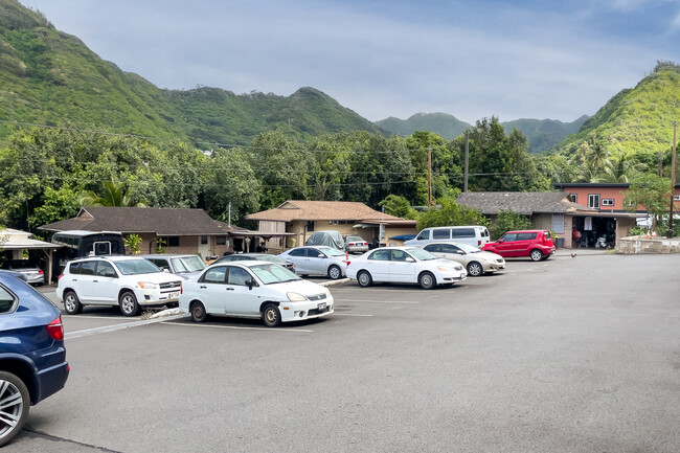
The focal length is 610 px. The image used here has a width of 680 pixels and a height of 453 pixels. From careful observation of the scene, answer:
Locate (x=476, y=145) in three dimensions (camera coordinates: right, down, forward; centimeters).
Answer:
(1765, -1041, 7888)

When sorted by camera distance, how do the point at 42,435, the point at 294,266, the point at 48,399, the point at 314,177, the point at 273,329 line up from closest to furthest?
the point at 42,435 → the point at 48,399 → the point at 273,329 → the point at 294,266 → the point at 314,177

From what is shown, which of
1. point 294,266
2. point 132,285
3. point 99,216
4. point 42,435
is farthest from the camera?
point 99,216

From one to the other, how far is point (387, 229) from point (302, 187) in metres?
15.8

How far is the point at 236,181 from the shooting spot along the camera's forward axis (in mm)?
61719

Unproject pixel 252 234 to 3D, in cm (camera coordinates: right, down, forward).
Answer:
(-698, 67, 4875)

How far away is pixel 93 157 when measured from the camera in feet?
198

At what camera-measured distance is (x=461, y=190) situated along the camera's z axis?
7956cm

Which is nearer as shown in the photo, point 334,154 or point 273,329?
point 273,329

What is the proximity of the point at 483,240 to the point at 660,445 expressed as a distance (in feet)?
95.7

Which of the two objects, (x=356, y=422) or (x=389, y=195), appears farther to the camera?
(x=389, y=195)

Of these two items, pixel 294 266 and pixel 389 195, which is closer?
pixel 294 266

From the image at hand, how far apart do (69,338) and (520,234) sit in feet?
91.1

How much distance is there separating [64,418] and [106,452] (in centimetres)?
152

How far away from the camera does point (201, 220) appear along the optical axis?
161ft

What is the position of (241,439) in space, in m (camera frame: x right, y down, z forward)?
(-1.01, 2.18, 6.23)

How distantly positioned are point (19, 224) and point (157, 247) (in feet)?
58.7

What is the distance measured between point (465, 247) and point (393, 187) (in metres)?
49.0

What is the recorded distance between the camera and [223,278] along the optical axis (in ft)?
50.1

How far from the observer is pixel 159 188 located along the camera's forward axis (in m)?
56.5

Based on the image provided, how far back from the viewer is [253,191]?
63656 mm

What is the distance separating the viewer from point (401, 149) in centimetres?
7588

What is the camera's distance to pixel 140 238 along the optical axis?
4338 centimetres
